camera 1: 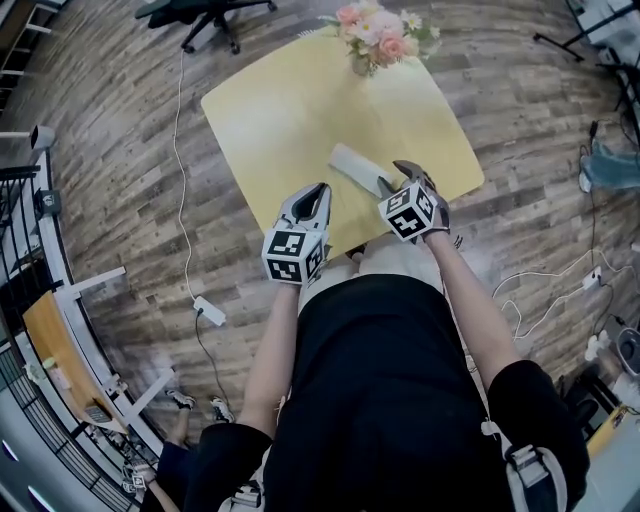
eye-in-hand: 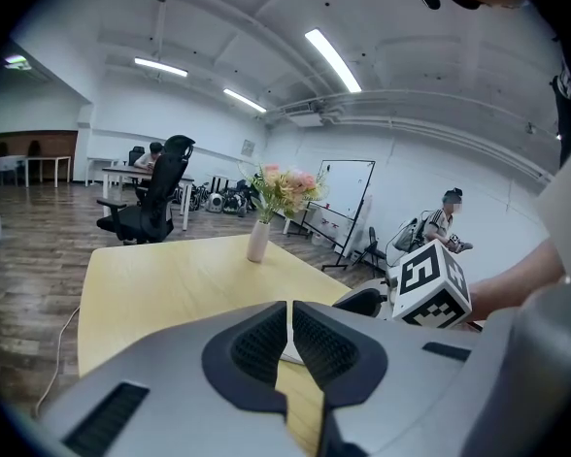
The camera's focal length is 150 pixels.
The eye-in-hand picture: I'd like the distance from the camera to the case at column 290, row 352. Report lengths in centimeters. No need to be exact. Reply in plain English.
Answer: In camera coordinates, the case at column 290, row 352 has a depth of 20 centimetres.
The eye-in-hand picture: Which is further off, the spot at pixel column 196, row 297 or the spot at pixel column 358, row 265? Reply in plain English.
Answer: Of the two, the spot at pixel column 196, row 297 and the spot at pixel column 358, row 265, the farther is the spot at pixel column 358, row 265.
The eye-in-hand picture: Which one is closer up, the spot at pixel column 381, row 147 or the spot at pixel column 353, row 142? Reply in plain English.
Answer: Of the spot at pixel column 381, row 147 and the spot at pixel column 353, row 142, the shallower in depth is the spot at pixel column 381, row 147.
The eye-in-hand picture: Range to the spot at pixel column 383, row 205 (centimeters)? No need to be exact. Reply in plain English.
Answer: Looking through the camera, the spot at pixel column 383, row 205 is about 268 centimetres away.
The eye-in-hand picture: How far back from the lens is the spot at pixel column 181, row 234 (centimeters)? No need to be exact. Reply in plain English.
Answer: The z-distance from the camera to the spot at pixel column 181, row 234 is 187 centimetres.
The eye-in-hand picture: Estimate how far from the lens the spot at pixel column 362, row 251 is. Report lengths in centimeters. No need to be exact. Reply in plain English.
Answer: Looking through the camera, the spot at pixel column 362, row 251 is about 287 centimetres away.
